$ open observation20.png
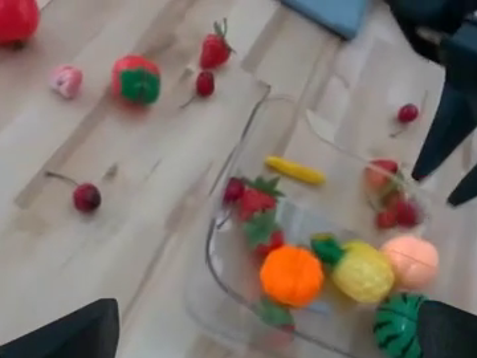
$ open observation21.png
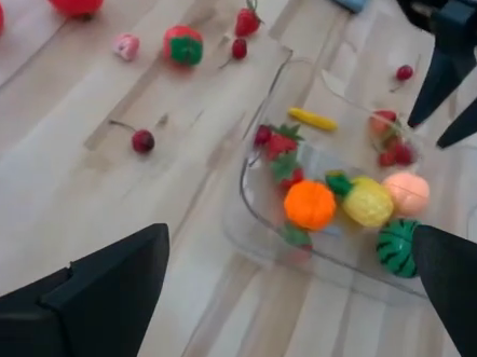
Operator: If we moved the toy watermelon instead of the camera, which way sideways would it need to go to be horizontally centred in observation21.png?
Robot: Left.
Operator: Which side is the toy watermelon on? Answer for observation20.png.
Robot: Right.
